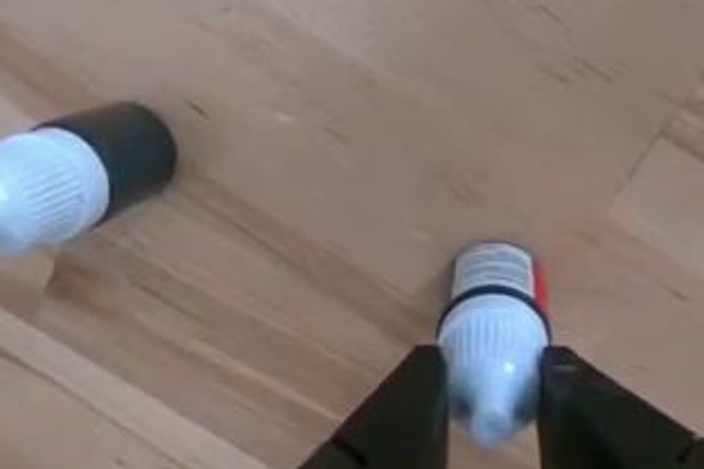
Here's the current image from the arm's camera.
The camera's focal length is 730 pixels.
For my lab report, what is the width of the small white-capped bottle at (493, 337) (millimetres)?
It measures about 16 mm.

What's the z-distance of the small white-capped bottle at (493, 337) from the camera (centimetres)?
Depth: 10.5 cm.

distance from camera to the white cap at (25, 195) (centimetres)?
About 10.4 cm.

